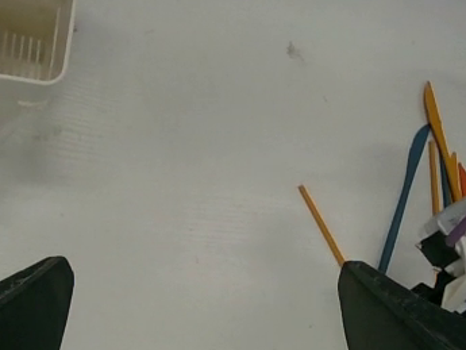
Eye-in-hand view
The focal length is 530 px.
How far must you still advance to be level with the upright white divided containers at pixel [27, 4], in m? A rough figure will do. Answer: 0.21 m
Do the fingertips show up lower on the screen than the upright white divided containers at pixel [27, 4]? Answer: yes
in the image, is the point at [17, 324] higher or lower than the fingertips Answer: lower
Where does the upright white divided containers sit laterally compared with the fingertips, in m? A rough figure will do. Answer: 0.11 m to the left
